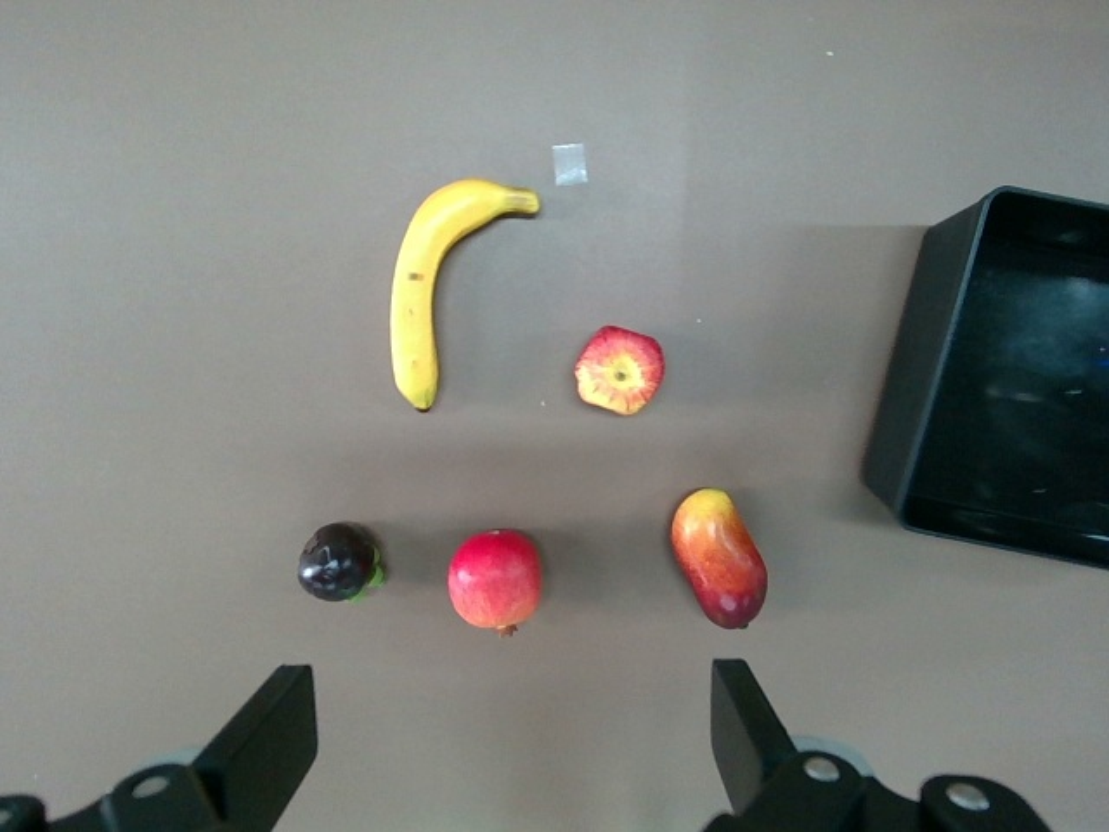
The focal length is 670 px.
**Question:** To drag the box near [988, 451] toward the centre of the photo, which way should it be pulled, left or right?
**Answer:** left

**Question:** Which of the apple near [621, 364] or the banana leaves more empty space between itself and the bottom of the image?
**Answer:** the banana

